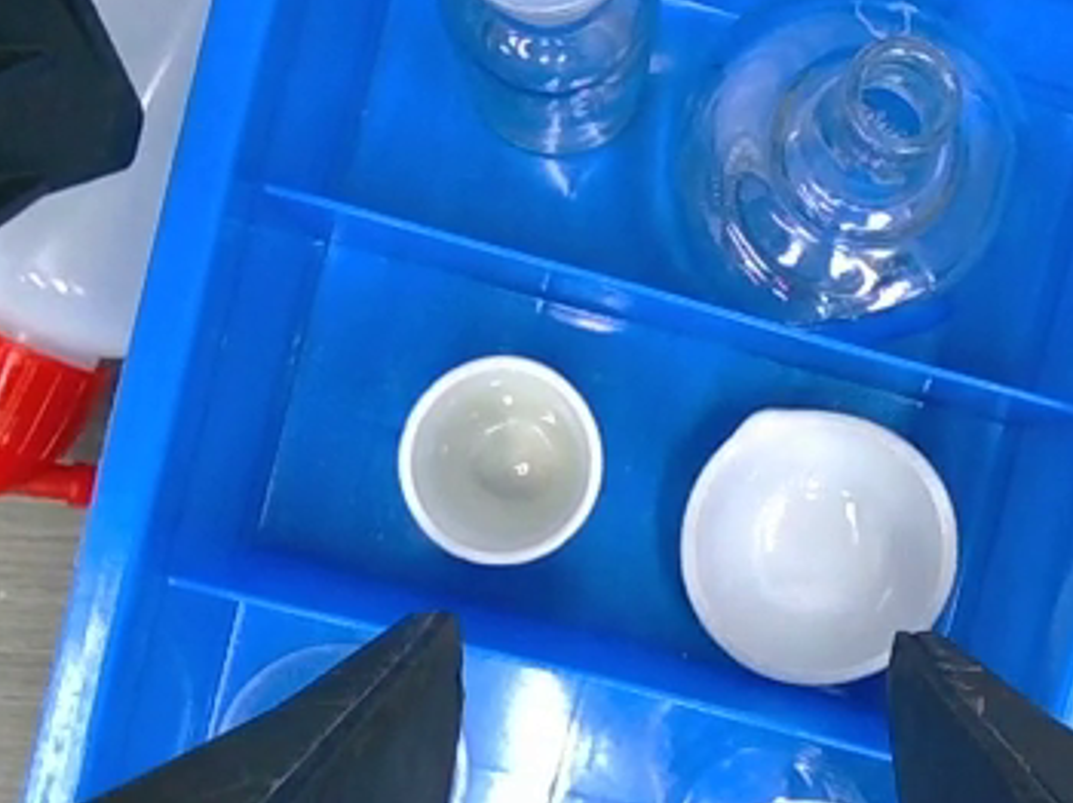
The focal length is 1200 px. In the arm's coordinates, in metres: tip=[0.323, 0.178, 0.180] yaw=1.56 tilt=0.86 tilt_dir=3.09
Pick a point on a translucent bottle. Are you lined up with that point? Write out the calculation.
Translucent bottle: at (847, 148)
Spot straight below the gripper: (651, 571)
Offset right in the image ≈ 0.036 m
Offset up in the image ≈ 0.087 m
Image right, in the arm's axes = (cos(yaw), sin(yaw)) = (cos(1.56), sin(1.56)) = (0.011, 1.000)
Image up, in the arm's axes = (-sin(yaw), cos(yaw)) = (-1.000, 0.011)
Move = offset right * image right + offset up * image up = 0.036 * (0.011, 1.000) + 0.087 * (-1.000, 0.011) = (-0.087, 0.037) m
Target = tip + move = (0.323, 0.178) + (-0.087, 0.037) = (0.236, 0.215) m
Distance to move = sqrt((-0.087)^2 + 0.037^2) = 0.095 m
Lined up (within 0.02 m)? 0.095 >= 0.02, so no
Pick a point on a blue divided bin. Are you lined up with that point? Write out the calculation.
Blue divided bin: at (308, 360)
Spot straight below the gripper: (651, 571)
Offset right in the image ≈ -0.087 m
Offset up in the image ≈ 0.053 m
Image right, in the arm's axes = (cos(yaw), sin(yaw)) = (cos(1.56), sin(1.56)) = (0.011, 1.000)
Image up, in the arm's axes = (-sin(yaw), cos(yaw)) = (-1.000, 0.011)
Move = offset right * image right + offset up * image up = -0.087 * (0.011, 1.000) + 0.053 * (-1.000, 0.011) = (-0.054, -0.086) m
Target = tip + move = (0.323, 0.178) + (-0.054, -0.086) = (0.269, 0.092) m
Distance to move = sqrt((-0.054)^2 + (-0.086)^2) = 0.102 m
Lined up (within 0.02 m)? 0.102 >= 0.02, so no
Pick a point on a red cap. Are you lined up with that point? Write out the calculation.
Red cap: at (1, 406)
Spot straight below the gripper: (651, 571)
Offset right in the image ≈ -0.143 m
Offset up in the image ≈ 0.038 m
Image right, in the arm's axes = (cos(yaw), sin(yaw)) = (cos(1.56), sin(1.56)) = (0.011, 1.000)
Image up, in the arm's axes = (-sin(yaw), cos(yaw)) = (-1.000, 0.011)
Move = offset right * image right + offset up * image up = -0.143 * (0.011, 1.000) + 0.038 * (-1.000, 0.011) = (-0.040, -0.143) m
Target = tip + move = (0.323, 0.178) + (-0.040, -0.143) = (0.283, 0.035) m
Distance to move = sqrt((-0.040)^2 + (-0.143)^2) = 0.148 m
Lined up (within 0.02 m)? 0.148 >= 0.02, so no
